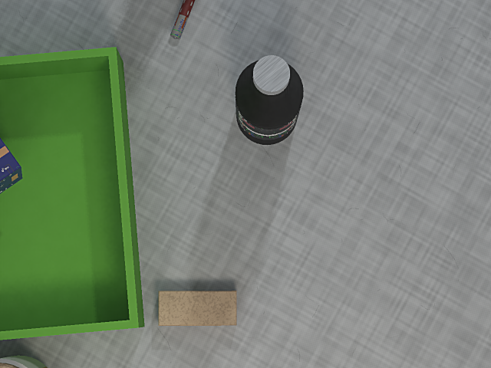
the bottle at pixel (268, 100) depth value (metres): 1.1
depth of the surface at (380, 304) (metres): 1.3
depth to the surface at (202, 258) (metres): 1.3
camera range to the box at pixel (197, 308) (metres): 1.3
